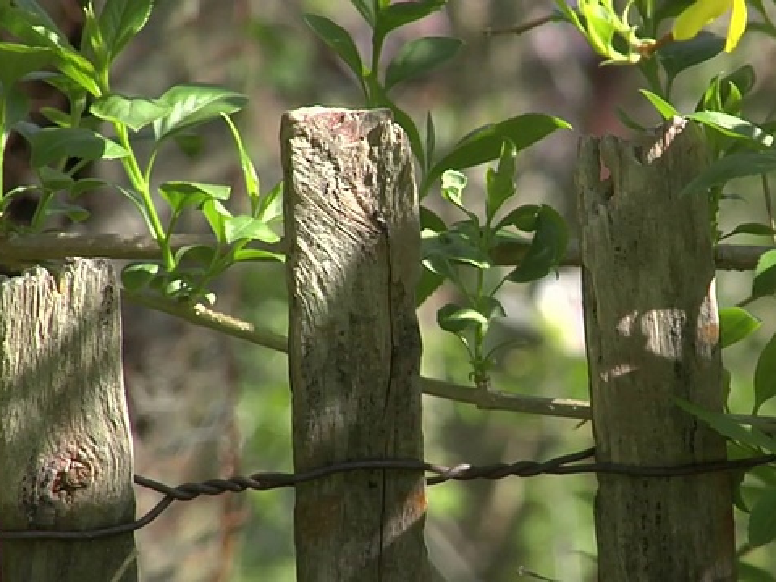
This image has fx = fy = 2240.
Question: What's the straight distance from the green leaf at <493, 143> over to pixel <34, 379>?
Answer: 21.8 cm

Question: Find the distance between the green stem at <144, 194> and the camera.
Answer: 91.0 cm

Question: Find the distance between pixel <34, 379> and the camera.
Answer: 84.1 cm

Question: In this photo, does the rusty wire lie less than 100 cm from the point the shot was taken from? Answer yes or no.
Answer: Yes

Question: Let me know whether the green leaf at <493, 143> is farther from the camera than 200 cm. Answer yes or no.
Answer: No

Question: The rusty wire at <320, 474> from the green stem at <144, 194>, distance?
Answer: 14.2 cm

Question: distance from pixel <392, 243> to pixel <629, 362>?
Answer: 10.6 cm

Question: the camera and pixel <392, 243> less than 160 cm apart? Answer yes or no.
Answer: Yes

